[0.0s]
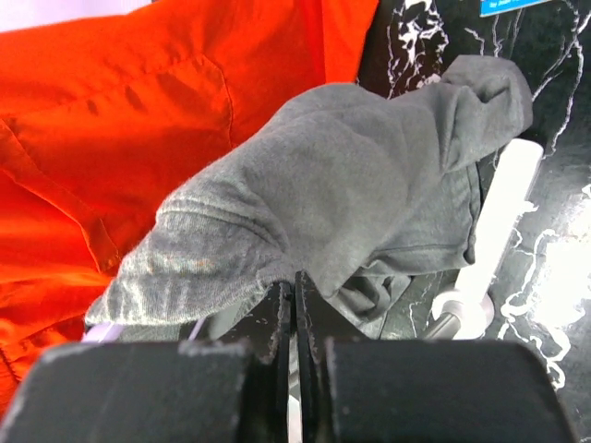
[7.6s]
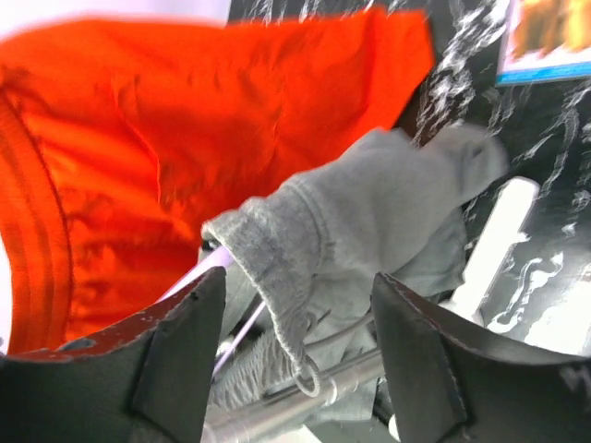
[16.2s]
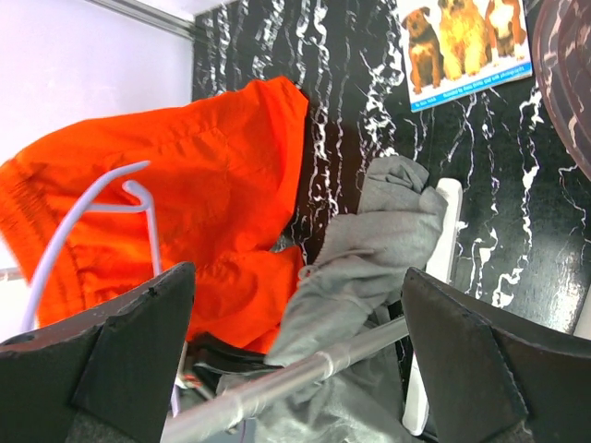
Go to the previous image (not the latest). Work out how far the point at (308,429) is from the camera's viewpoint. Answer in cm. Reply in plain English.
The point at (308,429) has a depth from the camera of 63.6 cm.
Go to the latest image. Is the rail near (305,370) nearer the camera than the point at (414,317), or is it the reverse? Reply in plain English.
Between the rail near (305,370) and the point at (414,317), the one that comes first in depth is the point at (414,317).
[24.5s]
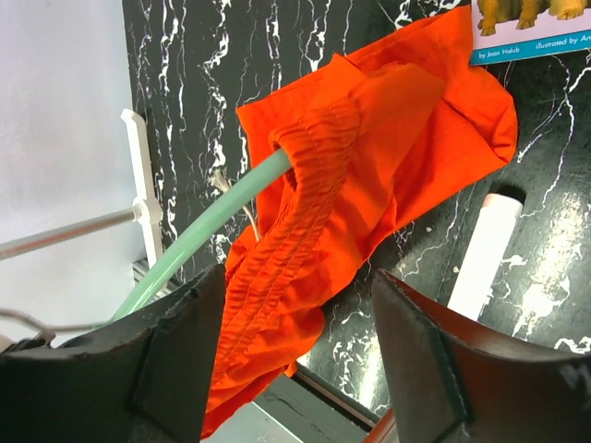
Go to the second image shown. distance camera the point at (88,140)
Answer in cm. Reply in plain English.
The point at (88,140) sits 29.5 cm from the camera.
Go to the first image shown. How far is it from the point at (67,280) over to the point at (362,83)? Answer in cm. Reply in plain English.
From the point at (67,280) to the point at (362,83) it is 35.0 cm.
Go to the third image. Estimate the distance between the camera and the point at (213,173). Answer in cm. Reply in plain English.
The camera sees the point at (213,173) at a depth of 53.1 cm.
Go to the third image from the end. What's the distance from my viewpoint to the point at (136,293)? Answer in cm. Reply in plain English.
The depth of the point at (136,293) is 41.2 cm.
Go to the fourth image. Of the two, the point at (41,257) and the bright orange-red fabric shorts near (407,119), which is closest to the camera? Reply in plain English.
In the depth comparison of the point at (41,257) and the bright orange-red fabric shorts near (407,119), the closer one is the bright orange-red fabric shorts near (407,119).
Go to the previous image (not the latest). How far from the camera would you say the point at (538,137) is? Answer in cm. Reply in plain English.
The distance from the camera to the point at (538,137) comes out to 43.1 cm.
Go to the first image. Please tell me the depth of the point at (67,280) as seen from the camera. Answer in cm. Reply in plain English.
The estimated depth of the point at (67,280) from the camera is 27.4 cm.
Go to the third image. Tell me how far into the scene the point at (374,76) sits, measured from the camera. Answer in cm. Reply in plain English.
The camera sees the point at (374,76) at a depth of 56.3 cm.
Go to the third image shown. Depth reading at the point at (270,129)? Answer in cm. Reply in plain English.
Seen from the camera, the point at (270,129) lies at a depth of 61.5 cm.
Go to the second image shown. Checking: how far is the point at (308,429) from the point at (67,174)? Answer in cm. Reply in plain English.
Straight-line distance, the point at (308,429) to the point at (67,174): 56.6 cm.
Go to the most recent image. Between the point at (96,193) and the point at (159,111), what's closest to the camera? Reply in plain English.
Between the point at (96,193) and the point at (159,111), the one more in the foreground is the point at (159,111).
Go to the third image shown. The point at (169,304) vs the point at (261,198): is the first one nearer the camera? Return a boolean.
true
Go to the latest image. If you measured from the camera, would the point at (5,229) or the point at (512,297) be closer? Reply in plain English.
Looking at the point at (5,229) and the point at (512,297), the camera sits closer to the point at (512,297).
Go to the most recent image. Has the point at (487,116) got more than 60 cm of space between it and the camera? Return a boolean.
false
